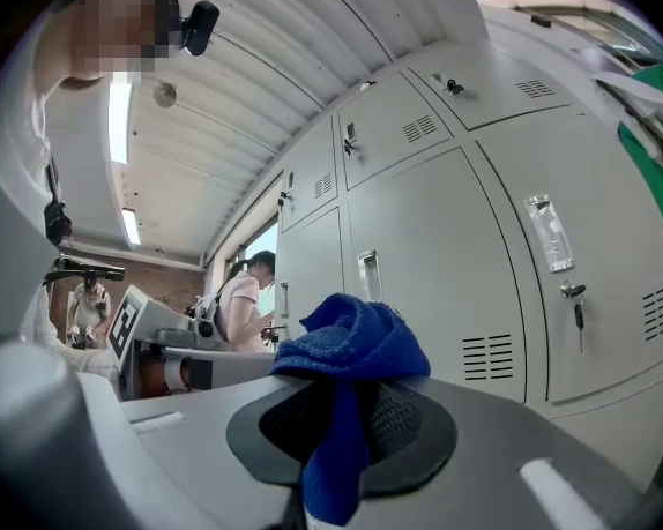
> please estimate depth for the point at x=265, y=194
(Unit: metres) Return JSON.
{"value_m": 2.1}
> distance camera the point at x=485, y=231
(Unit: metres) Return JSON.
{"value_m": 0.2}
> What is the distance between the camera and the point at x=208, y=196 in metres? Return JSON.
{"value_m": 2.3}
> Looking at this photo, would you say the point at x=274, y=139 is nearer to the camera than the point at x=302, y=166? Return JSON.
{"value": false}
